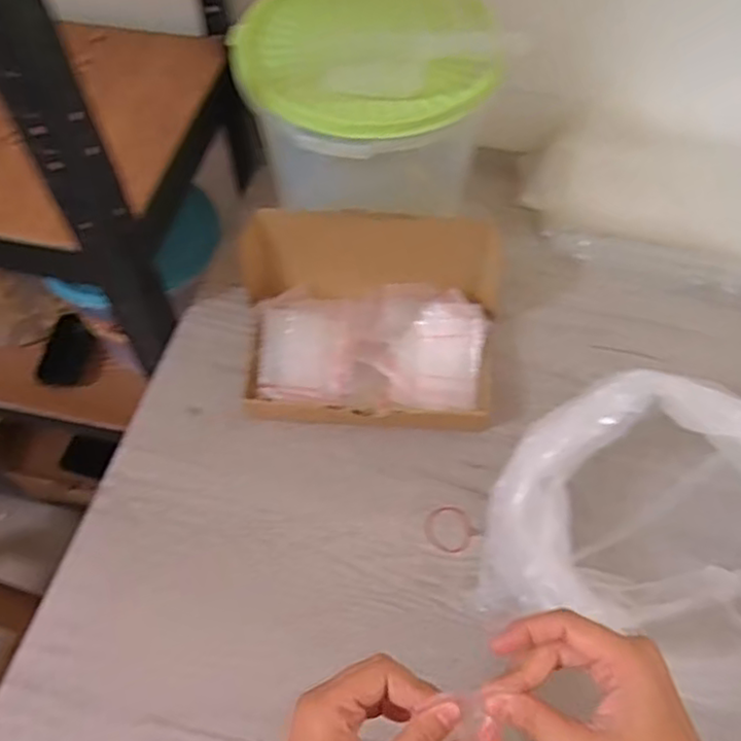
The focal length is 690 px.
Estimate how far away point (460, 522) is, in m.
0.53
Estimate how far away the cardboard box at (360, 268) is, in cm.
58.8
